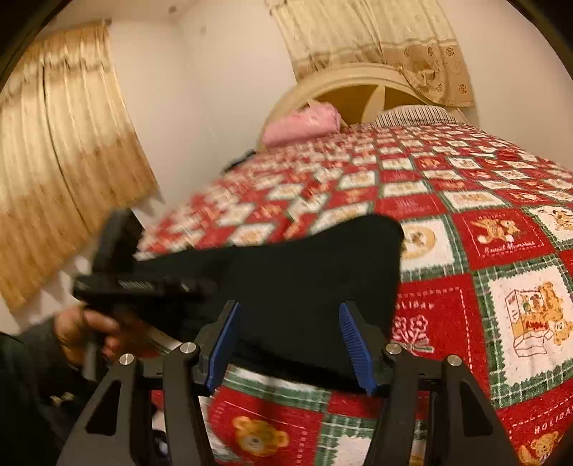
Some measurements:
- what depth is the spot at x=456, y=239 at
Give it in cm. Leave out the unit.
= 14.6
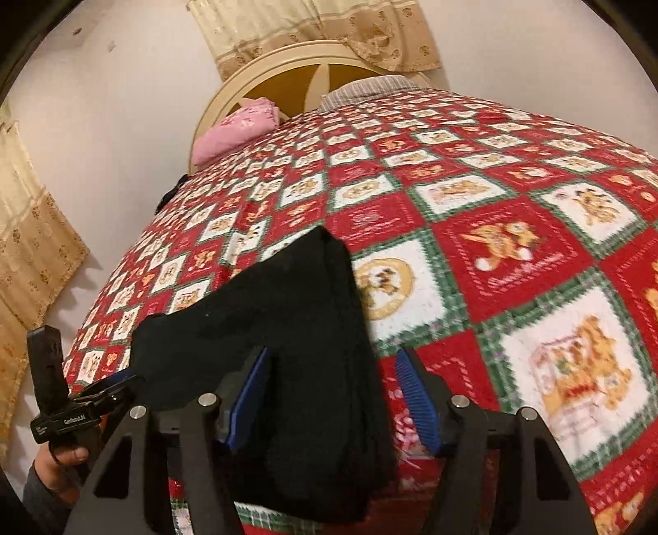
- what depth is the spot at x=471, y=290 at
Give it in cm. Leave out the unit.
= 12.2
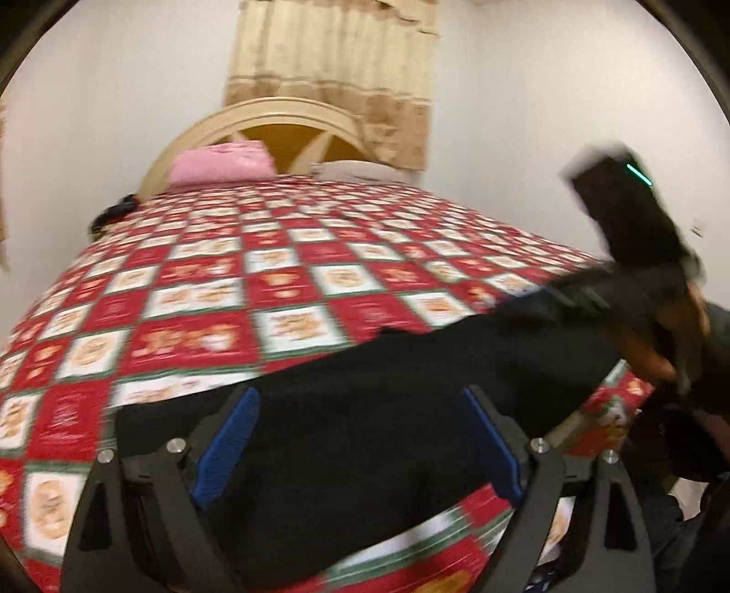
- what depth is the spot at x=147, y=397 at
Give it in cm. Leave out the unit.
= 18.0
